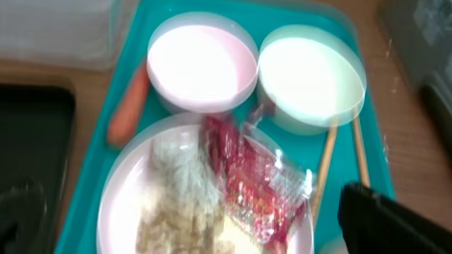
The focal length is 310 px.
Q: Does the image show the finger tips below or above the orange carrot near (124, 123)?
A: In the image, the finger tips are below the orange carrot near (124, 123).
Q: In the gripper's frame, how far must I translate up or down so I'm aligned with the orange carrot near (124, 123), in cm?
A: The gripper should go 10 cm down.
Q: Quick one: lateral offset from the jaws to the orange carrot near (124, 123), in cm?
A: It's 7 cm to the left.
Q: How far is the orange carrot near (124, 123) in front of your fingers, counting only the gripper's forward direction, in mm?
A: The orange carrot near (124, 123) is 184 mm ahead.
